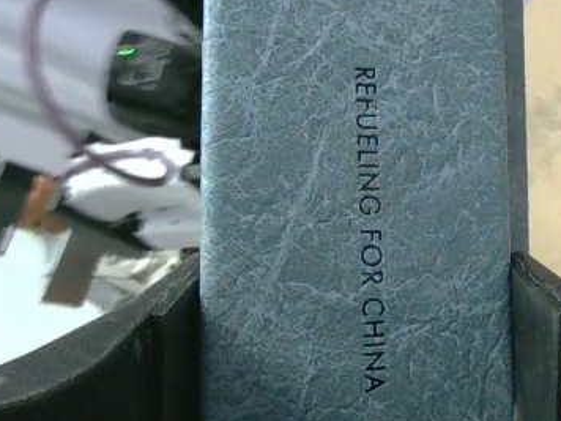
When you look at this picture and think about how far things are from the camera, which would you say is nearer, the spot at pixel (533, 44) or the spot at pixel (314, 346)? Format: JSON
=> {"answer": "spot at pixel (314, 346)"}
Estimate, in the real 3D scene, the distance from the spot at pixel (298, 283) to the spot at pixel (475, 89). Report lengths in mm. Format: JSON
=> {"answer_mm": 54}
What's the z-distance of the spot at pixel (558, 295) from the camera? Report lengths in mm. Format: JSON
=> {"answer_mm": 106}
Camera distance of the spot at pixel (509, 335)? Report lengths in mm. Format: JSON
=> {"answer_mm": 121}
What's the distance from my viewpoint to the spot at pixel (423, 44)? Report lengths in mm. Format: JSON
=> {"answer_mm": 125}
